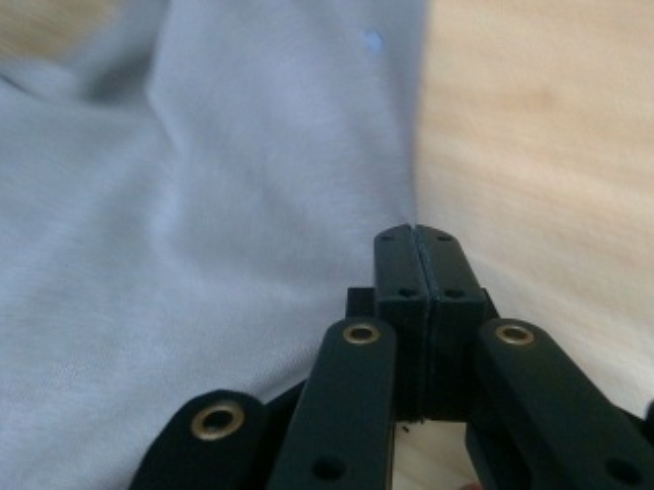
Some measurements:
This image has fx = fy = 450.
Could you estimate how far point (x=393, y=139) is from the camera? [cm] 15.3 cm.
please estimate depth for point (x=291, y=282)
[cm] 11.8 cm.
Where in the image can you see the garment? (x=189, y=254)
